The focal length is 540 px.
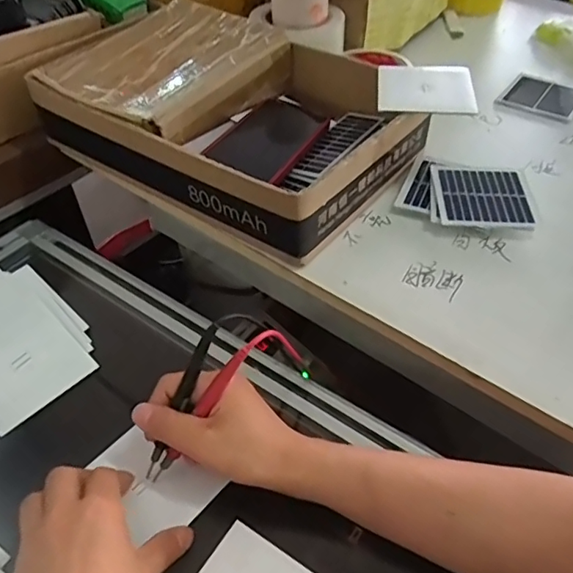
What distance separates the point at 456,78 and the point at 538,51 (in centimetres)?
33.1

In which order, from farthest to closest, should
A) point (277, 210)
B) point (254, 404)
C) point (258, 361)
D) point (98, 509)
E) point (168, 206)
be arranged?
point (168, 206)
point (258, 361)
point (277, 210)
point (254, 404)
point (98, 509)

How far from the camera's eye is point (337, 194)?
0.45m

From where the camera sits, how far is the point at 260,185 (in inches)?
16.69

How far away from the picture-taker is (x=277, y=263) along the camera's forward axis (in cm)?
47.4

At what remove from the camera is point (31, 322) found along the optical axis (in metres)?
0.48

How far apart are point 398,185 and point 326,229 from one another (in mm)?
116

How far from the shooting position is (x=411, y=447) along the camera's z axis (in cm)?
40.9

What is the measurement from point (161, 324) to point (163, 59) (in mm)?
291

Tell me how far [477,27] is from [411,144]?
397mm

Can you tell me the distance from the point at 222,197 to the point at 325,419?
205 mm

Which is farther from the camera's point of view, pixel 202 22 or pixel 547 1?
pixel 547 1

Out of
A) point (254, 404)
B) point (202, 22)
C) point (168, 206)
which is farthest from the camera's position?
point (202, 22)

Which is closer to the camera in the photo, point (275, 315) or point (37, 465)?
point (37, 465)

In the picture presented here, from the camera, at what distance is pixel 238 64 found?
56.0 centimetres

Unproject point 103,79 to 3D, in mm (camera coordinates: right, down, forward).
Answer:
(-192, -217, 565)

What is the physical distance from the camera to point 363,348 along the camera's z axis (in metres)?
0.57

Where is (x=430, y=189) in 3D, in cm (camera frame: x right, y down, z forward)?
(13.7, -9.2, 51.3)

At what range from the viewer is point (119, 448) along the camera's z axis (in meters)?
0.42

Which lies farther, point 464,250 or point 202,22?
point 202,22

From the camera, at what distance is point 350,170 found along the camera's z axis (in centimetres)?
44.5

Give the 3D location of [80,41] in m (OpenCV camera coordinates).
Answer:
(-0.236, -0.280, 0.617)

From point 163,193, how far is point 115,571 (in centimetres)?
33.7
